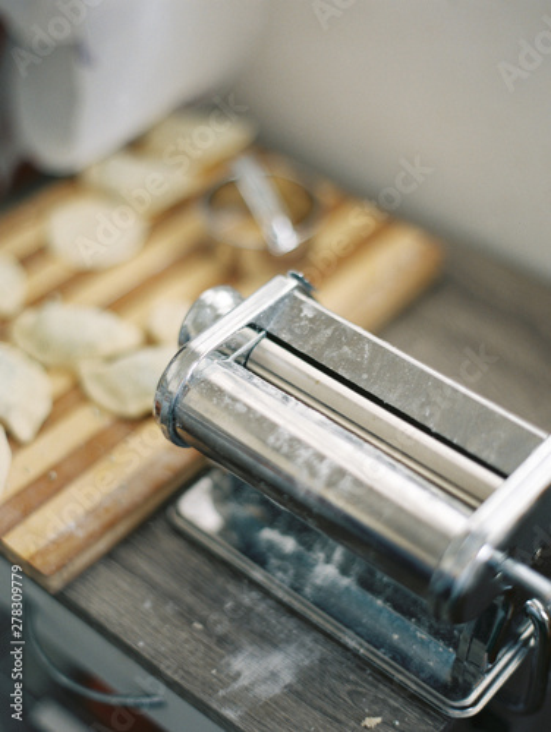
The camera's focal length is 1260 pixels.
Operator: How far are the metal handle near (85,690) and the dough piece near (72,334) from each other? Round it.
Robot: 22 centimeters
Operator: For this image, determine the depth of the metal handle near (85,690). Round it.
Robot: 72 centimeters
